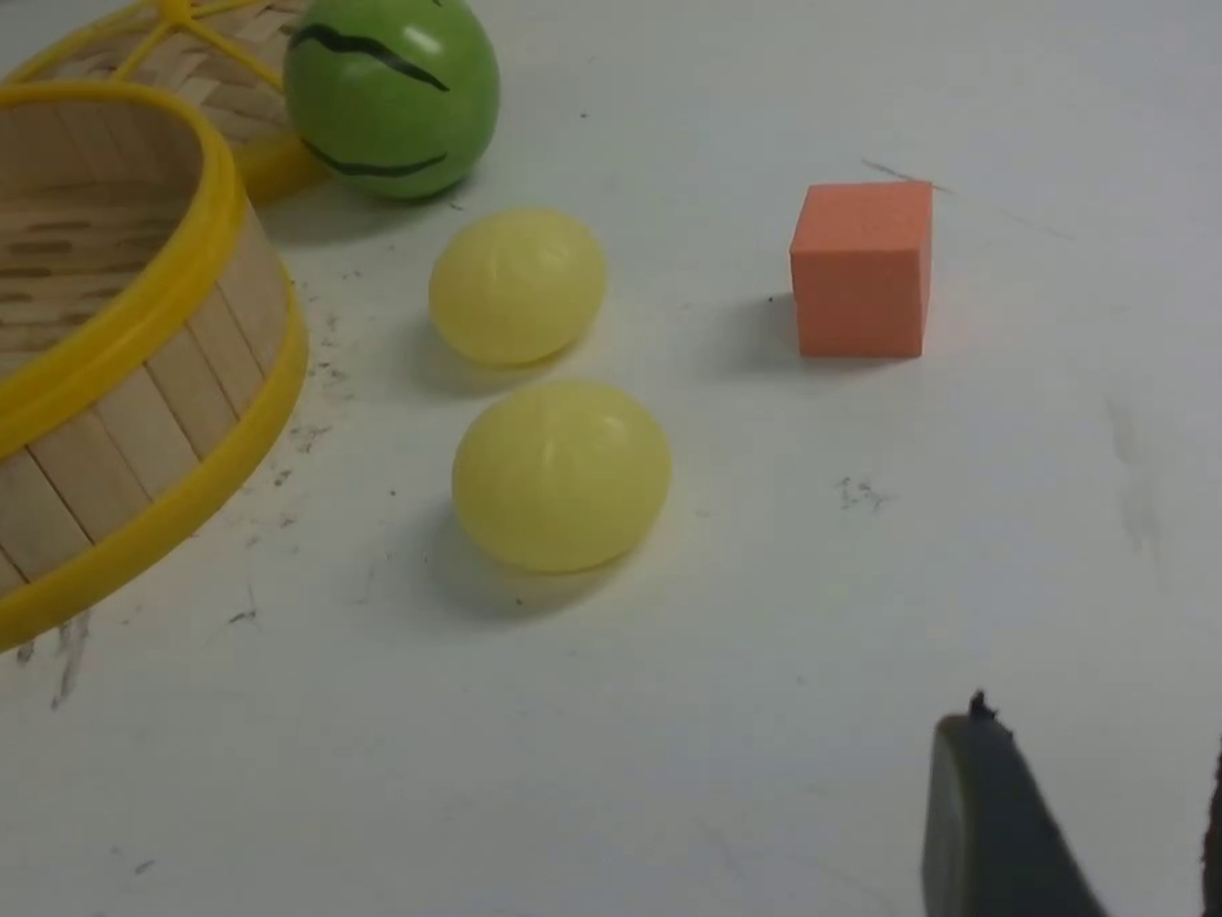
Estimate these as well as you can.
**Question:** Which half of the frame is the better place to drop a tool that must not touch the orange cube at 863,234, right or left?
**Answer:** left

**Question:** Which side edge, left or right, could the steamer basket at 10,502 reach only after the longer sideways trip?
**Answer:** right

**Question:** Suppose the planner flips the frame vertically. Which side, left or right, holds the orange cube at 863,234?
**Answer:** right

